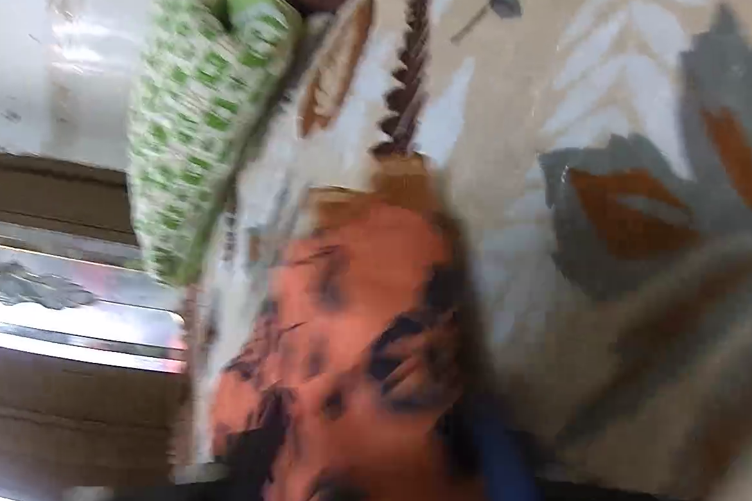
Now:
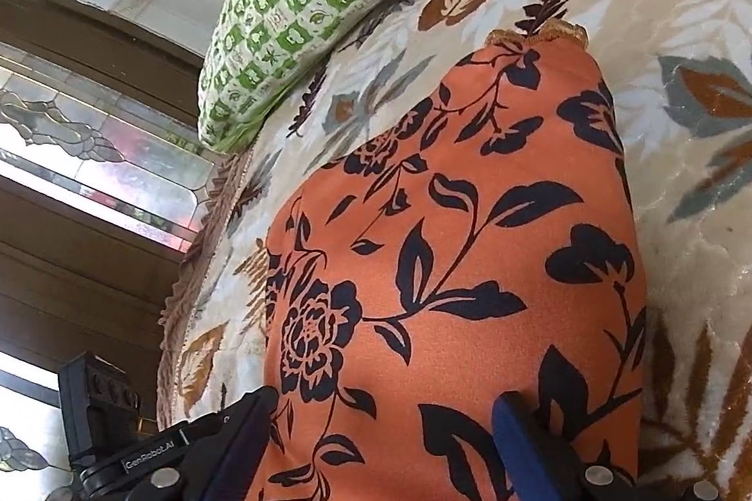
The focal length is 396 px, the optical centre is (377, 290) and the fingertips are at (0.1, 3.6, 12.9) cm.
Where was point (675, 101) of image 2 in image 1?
[567, 238]
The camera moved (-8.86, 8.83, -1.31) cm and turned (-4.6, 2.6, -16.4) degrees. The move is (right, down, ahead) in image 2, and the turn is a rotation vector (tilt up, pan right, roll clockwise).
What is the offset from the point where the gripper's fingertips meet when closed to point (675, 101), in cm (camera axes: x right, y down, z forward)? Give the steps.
Same point in image 1: (567, 238)
Lens distortion: too large to triangulate
Depth ≈ 14.1 cm
Right of the camera ≈ 15.2 cm
Down from the camera ≈ -9.7 cm
From the fingertips = (right, down, depth) − fingertips = (15.2, -9.7, 14.1) − (0.1, 3.6, 12.9) = (15.1, -13.3, 1.2) cm
Would the fingertips close on that exact spot? no
